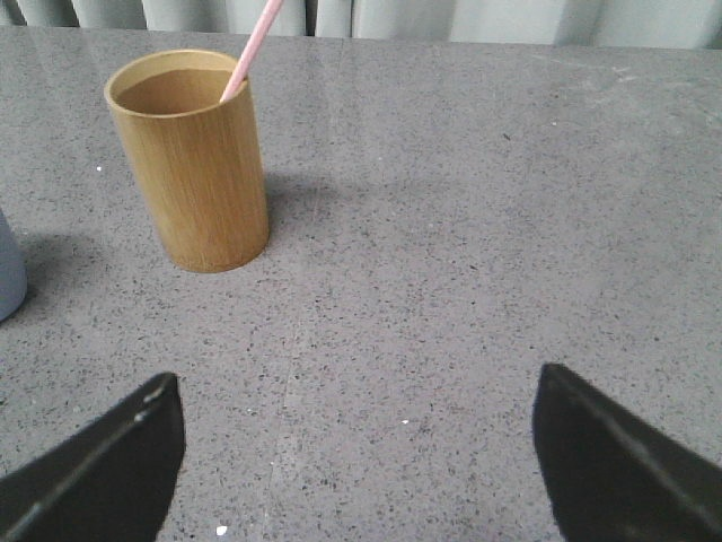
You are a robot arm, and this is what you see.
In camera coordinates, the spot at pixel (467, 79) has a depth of 59.0 centimetres.
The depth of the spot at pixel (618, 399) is 33.1 centimetres.
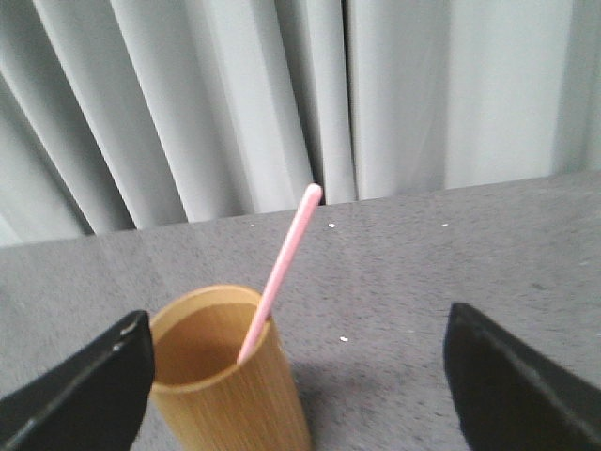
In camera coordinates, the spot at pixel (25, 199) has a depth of 65.2 centimetres.
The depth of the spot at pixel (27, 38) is 54.9 centimetres.
